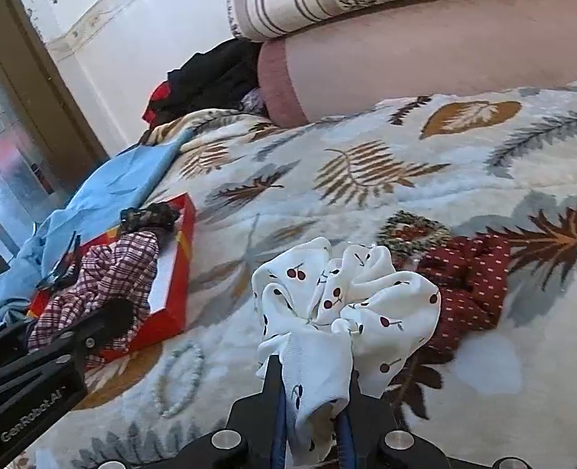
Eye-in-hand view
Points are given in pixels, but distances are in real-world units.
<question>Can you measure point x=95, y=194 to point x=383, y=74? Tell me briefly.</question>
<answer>Best guess: 68 centimetres.</answer>
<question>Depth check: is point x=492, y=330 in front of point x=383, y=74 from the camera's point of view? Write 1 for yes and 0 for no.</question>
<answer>1</answer>
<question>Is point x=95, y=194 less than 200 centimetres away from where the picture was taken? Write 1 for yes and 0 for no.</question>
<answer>1</answer>
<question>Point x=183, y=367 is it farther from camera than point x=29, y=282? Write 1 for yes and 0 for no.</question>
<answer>0</answer>
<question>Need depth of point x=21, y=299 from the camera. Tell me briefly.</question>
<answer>Around 47 centimetres.</answer>
